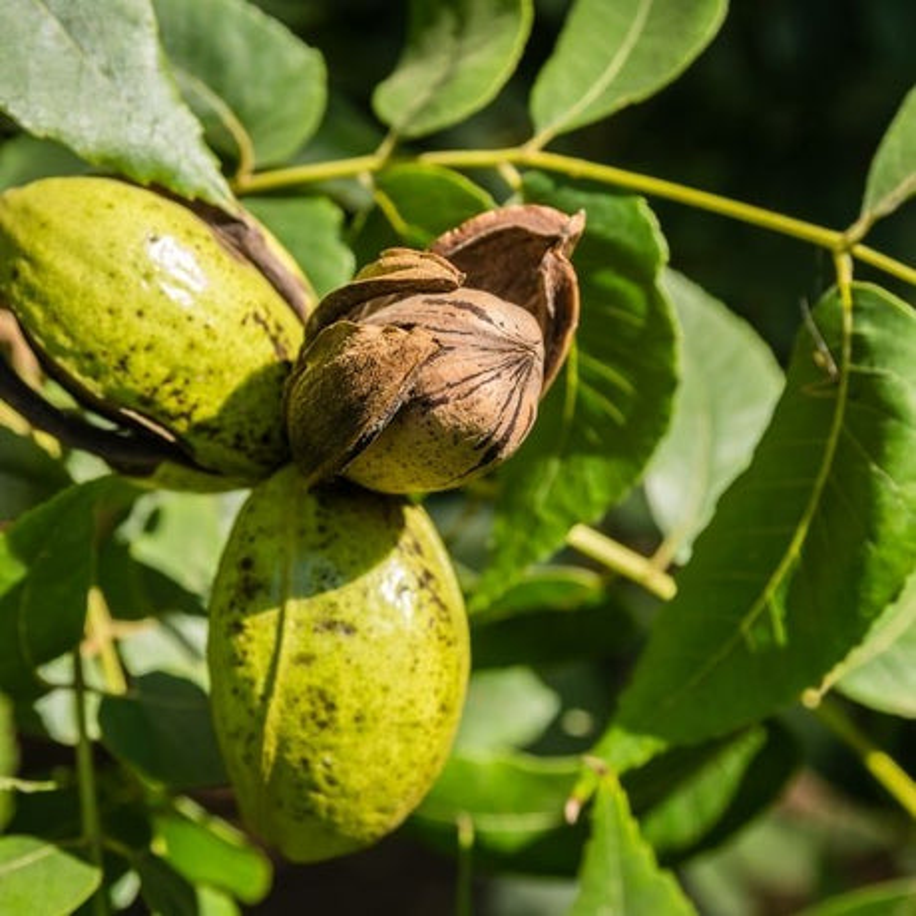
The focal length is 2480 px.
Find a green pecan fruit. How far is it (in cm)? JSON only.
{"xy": [335, 662], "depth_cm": 29.8}
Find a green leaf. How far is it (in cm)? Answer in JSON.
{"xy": [592, 389], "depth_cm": 34.6}
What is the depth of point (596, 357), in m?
0.344
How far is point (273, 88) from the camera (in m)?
0.363
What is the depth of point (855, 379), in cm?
33.0
